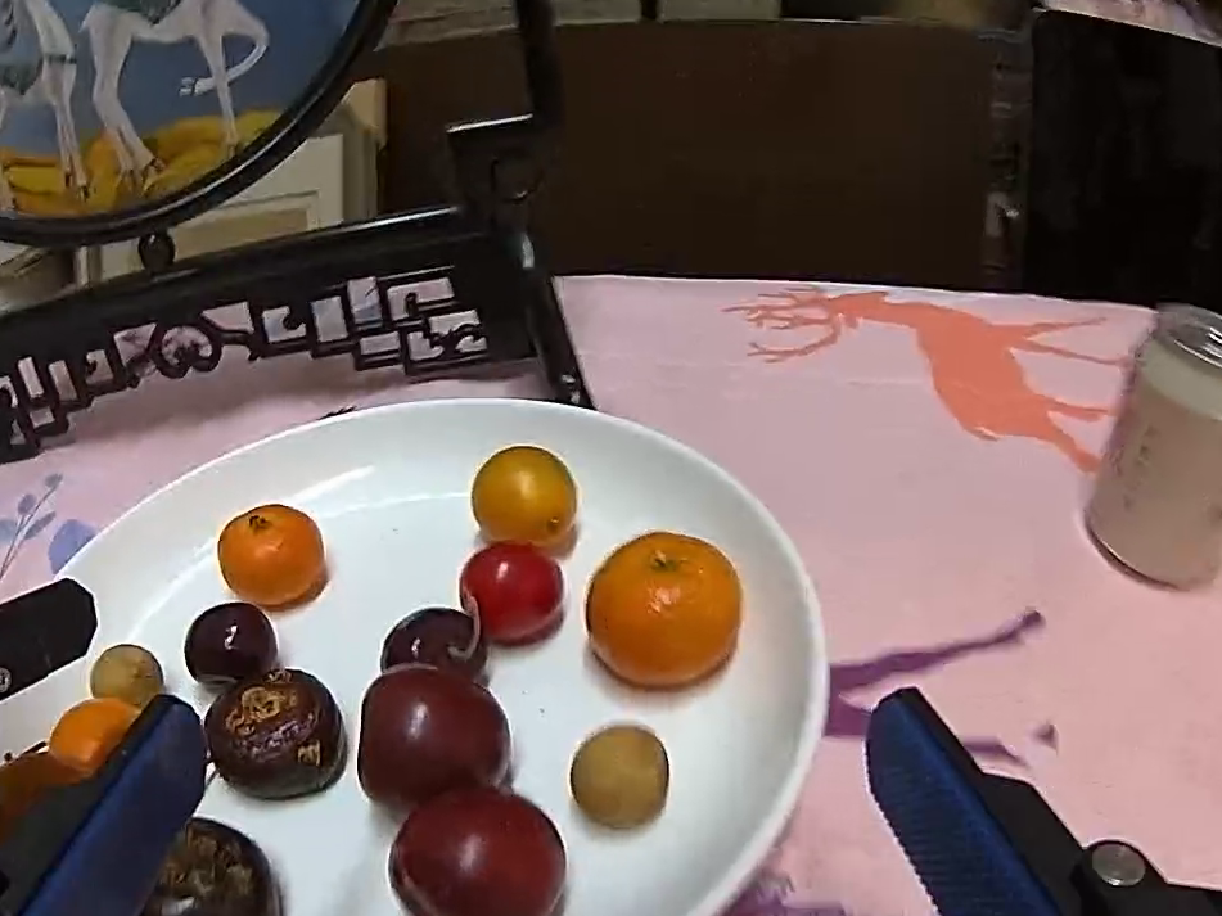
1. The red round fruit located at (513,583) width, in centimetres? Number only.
3.1
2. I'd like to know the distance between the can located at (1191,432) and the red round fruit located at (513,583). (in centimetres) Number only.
23.3
